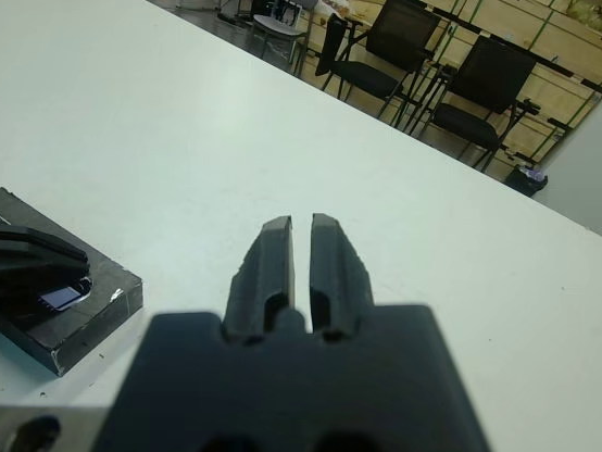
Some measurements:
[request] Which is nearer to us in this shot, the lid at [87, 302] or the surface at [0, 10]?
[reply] The lid at [87, 302].
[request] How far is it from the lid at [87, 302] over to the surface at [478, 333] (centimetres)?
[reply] ~28.9 centimeters.
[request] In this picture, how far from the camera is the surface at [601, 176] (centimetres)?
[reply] ~225.7 centimeters.
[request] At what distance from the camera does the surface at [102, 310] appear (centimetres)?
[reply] ~16.7 centimeters.
